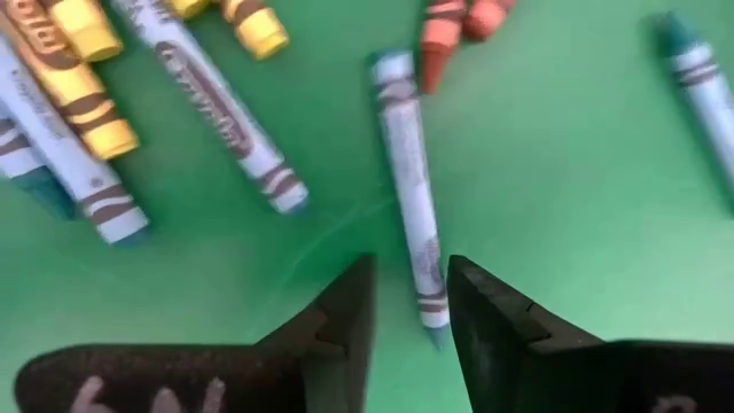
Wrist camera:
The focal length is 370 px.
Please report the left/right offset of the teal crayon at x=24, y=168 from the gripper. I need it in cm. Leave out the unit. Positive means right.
-7.9

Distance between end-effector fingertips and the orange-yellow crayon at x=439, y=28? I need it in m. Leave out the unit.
0.065

